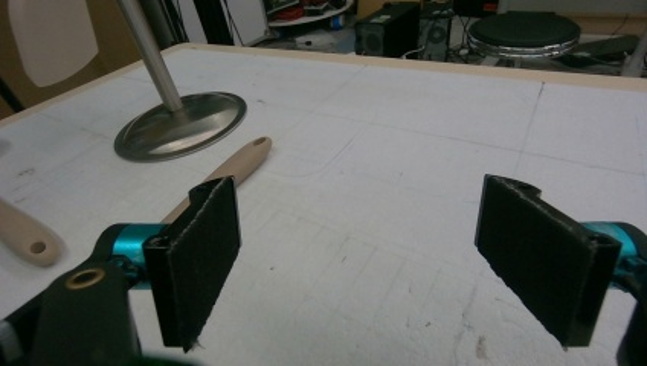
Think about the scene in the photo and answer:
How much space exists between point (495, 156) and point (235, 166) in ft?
0.671

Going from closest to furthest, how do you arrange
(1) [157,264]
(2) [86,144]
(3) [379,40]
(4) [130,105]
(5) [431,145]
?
(1) [157,264] < (5) [431,145] < (2) [86,144] < (4) [130,105] < (3) [379,40]

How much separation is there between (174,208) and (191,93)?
237mm

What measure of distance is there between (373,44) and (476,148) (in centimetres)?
150.8

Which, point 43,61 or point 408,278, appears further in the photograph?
point 43,61

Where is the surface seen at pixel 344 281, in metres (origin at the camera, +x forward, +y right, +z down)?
(0.191, 0.012, 0.057)

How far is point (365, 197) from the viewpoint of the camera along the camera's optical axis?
0.794ft

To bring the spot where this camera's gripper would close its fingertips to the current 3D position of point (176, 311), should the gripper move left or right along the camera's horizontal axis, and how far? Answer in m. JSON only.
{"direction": "left", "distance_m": 0.038}

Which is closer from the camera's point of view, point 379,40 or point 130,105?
point 130,105

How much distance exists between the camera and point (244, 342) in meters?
0.172

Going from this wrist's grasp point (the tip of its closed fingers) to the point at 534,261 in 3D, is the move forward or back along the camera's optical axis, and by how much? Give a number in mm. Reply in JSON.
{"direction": "back", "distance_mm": 35}

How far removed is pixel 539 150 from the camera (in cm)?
25.4

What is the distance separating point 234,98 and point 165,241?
1.169 ft

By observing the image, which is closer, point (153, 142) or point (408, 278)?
point (408, 278)

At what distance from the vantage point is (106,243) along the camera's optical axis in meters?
0.072

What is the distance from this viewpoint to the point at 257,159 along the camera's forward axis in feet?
0.918

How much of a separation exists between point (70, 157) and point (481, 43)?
1.093 metres

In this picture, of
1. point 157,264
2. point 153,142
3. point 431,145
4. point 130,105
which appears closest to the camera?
point 157,264

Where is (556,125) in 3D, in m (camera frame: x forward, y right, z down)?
(0.275, 0.194, -0.047)

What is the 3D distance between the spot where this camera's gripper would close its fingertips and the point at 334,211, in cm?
12.4

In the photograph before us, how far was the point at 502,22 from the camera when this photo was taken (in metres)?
1.096

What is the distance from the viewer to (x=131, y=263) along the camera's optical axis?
0.228 ft

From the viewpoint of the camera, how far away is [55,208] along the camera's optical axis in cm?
28.6

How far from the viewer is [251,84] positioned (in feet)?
1.432

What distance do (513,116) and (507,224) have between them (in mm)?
250

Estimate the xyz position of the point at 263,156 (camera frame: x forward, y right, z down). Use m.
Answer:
(0.286, -0.052, -0.023)

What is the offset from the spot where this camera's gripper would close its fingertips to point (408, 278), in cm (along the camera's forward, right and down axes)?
(7.5, 3.9, 4.7)
